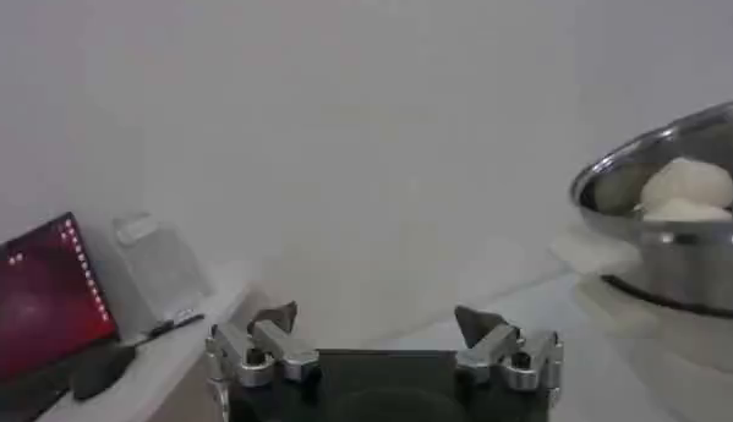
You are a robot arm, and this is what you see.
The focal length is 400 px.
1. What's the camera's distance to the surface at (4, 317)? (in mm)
739 mm.
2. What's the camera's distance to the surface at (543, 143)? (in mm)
638 mm.
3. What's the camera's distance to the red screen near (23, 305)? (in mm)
730 mm.
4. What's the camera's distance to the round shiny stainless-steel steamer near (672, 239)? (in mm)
278 mm.
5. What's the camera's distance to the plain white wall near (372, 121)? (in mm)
652 mm.
